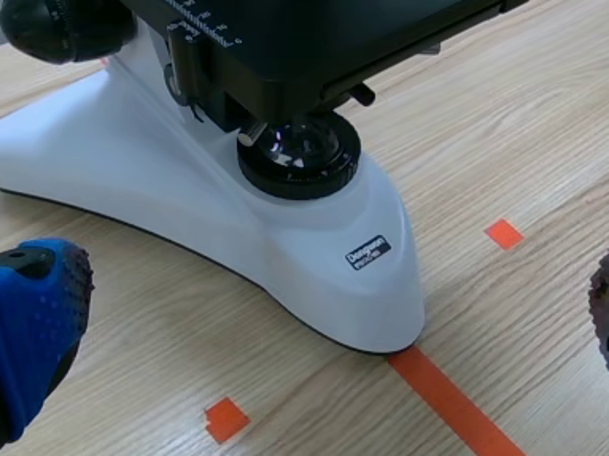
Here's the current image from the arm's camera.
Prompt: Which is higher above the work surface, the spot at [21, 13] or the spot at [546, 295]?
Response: the spot at [21, 13]

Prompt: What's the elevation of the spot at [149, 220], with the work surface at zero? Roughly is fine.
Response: 28 mm

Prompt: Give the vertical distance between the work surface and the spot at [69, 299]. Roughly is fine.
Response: 214 mm

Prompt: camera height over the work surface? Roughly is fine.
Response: 302 mm

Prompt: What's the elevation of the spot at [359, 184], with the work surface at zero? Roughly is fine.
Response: 72 mm

